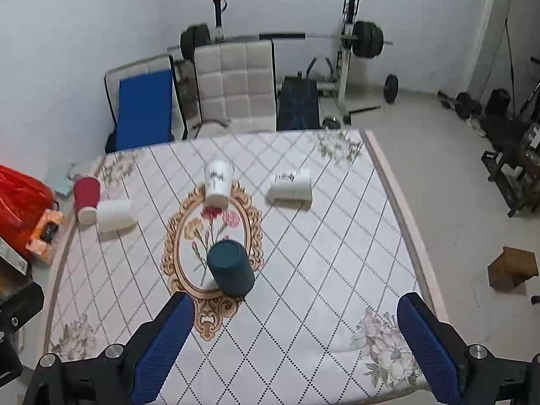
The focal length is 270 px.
### Compared with 4 centimetres, is the dark teal cup at (x=227, y=259) wider? Answer in JSON.
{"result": true}

### Compared to the red cup at (x=87, y=189), is the plain white cup at (x=218, y=171) more to the left or to the right in this photo? Answer in JSON.
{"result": "right"}

### If the dark teal cup at (x=227, y=259) marks the destination, how far should the plain white cup at (x=218, y=171) travel left/right, up/down and forward/back as the camera sees it? (Unit: centimetres) Positive means right and up and forward. Answer in JSON.
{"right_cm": 6.6, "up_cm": -16.7, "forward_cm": -17.1}

### in the photo, does the dark teal cup at (x=227, y=259) have to go down or up to get to the red cup at (x=87, y=189)? Answer in JSON.
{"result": "up"}

